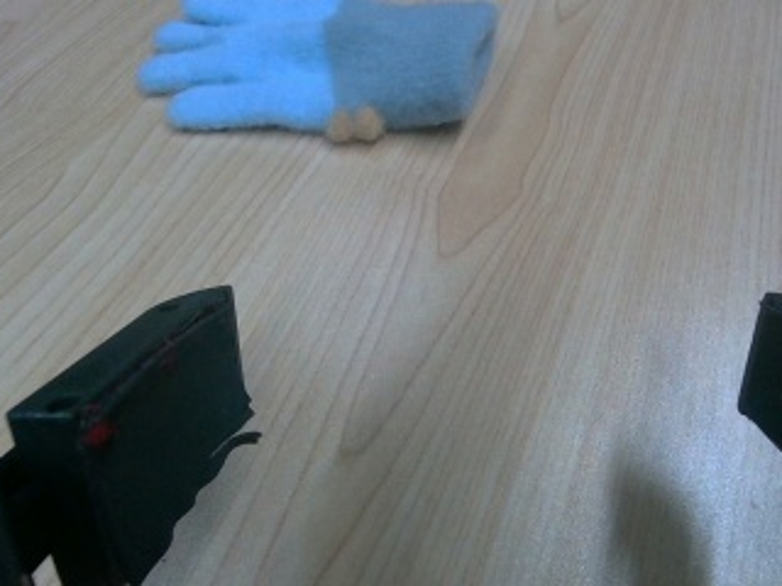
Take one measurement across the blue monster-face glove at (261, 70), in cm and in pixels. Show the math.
Real span ≈ 12.7 cm
Edges: (140, 70), (487, 70)
Span in pixels = 487 - 140 = 347 px
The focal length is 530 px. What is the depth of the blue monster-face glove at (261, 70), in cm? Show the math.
Distance = focal length × real span / span in pixels = 530 × 12.7 / 347 = 19.4 cm
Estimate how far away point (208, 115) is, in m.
0.18
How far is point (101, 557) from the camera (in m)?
0.06
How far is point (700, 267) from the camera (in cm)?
14.2
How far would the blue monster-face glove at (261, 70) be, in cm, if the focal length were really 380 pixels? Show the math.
Distance = focal length × real span / span in pixels = 380 × 12.7 / 347 = 13.9 cm
